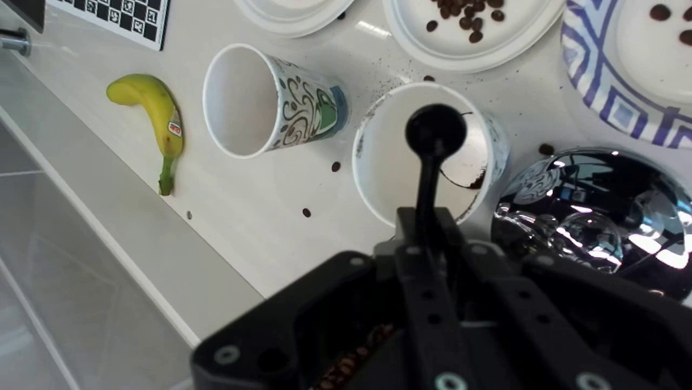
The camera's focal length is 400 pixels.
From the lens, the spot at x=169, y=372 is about 0.377 meters away.
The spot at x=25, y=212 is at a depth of 0.481 meters.
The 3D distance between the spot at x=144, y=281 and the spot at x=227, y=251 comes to 0.103 meters.
